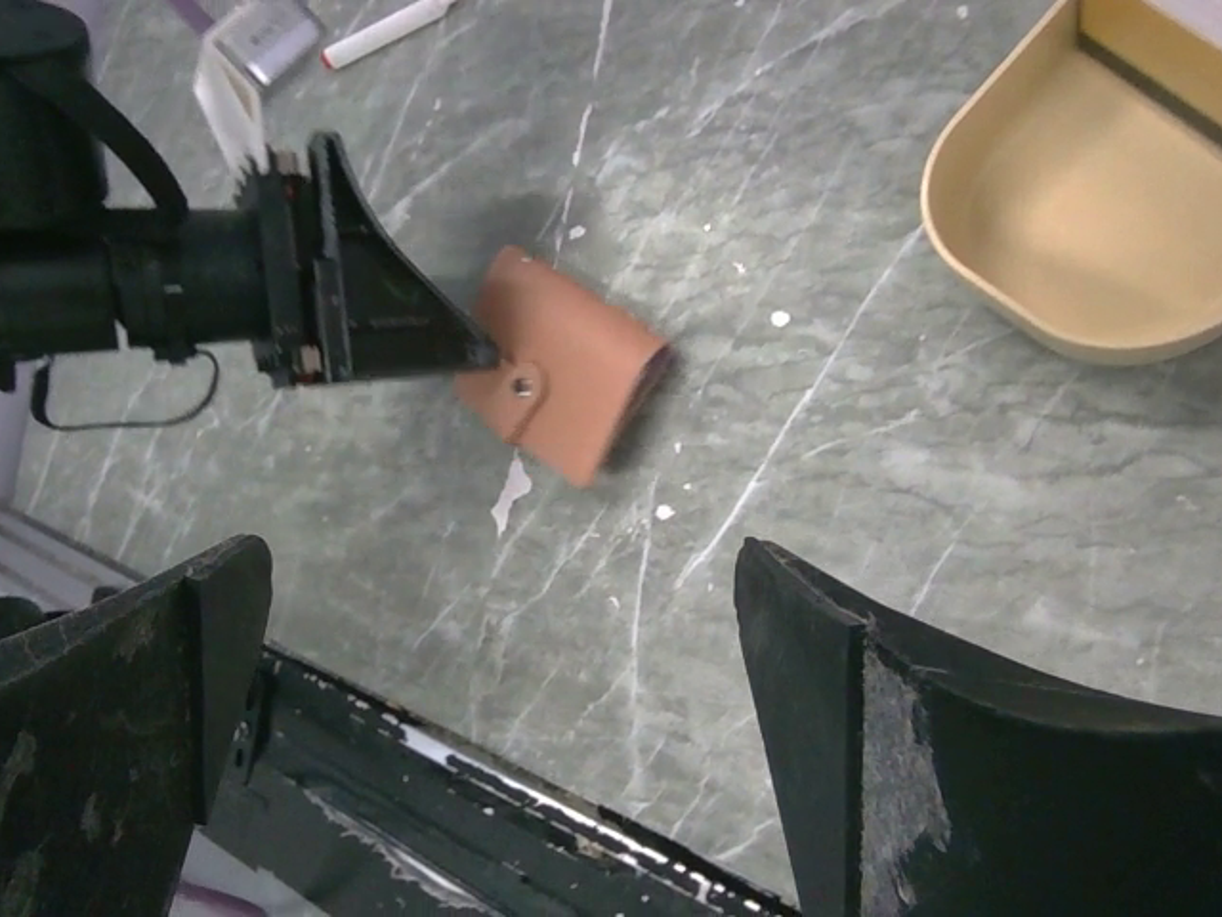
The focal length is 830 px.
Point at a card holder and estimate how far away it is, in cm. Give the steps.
Location: (577, 383)
Edge pixels: (503, 439), (593, 293)
Apparent size = √((593 - 503)² + (439 - 293)²) = 172 px
Actual size ≈ 7.9 cm
Distance from the camera = focal length · actual size / apparent size = 830 · 7.9 / 172 = 38.1 cm
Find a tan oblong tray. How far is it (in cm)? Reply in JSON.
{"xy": [1045, 211], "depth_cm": 29.0}
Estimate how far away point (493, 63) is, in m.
0.44
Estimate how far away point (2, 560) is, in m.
0.69
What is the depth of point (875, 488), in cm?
31.6
